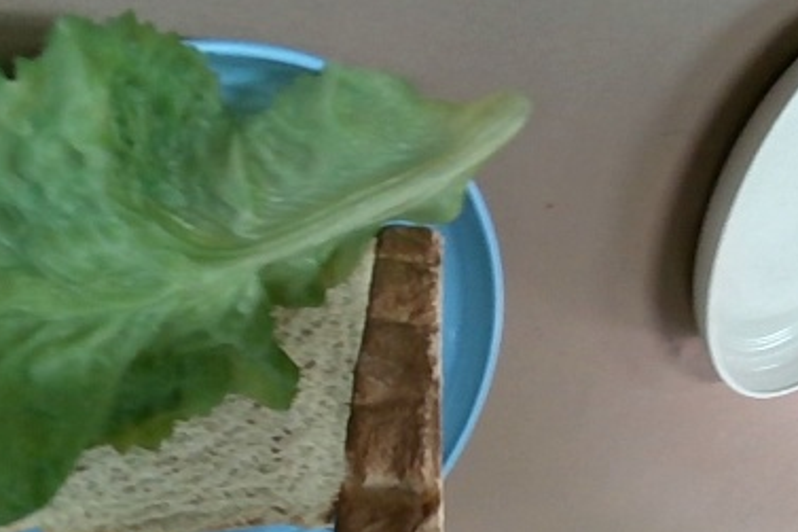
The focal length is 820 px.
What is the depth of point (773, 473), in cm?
54.4
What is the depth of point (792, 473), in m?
0.563
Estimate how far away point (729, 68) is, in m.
0.323
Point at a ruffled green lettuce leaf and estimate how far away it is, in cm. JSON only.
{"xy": [81, 282], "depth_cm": 17.8}
